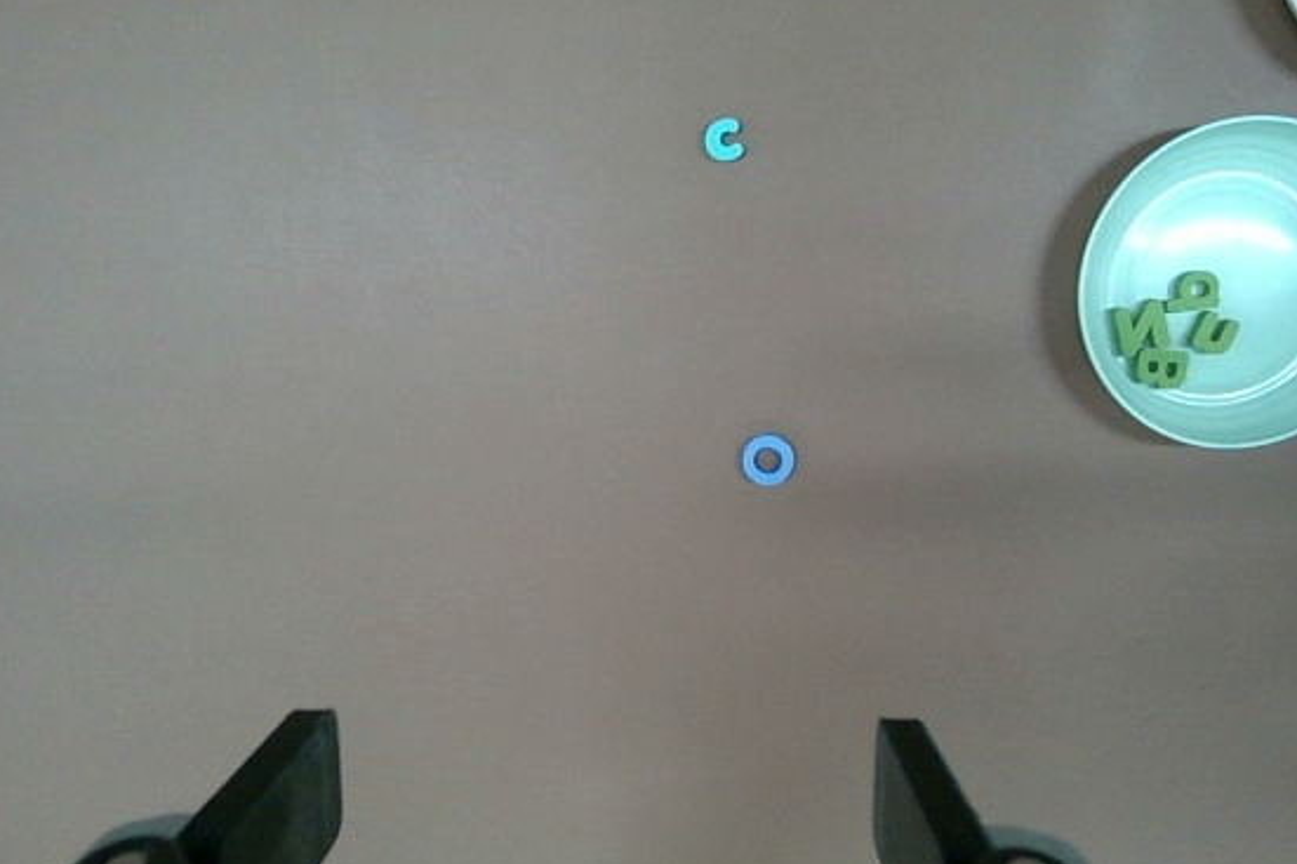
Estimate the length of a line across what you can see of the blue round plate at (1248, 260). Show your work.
Actual span ≈ 19.7 cm
Opposite edges: (1245, 118), (1245, 446)
Span in the image = 446 - 118 = 328 px
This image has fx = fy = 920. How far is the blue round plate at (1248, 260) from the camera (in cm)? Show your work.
Distance = focal length · actual span / span in the image = 920 · 19.7 / 328 = 55.3 cm
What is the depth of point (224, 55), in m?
0.56
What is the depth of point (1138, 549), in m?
0.60
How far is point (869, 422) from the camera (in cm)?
58.9
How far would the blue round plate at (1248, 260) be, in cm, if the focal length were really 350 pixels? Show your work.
Distance = focal length · actual span / span in the image = 350 · 19.7 / 328 = 21.0 cm
